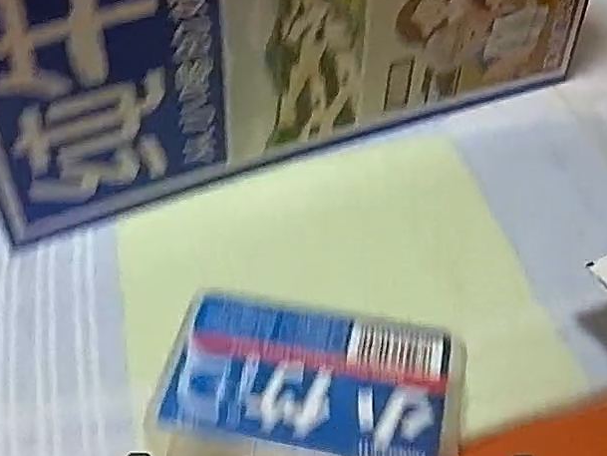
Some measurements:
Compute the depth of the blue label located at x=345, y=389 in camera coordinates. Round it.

The depth is 20 centimetres.

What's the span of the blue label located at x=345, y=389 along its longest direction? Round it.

Best guess, 8 centimetres.

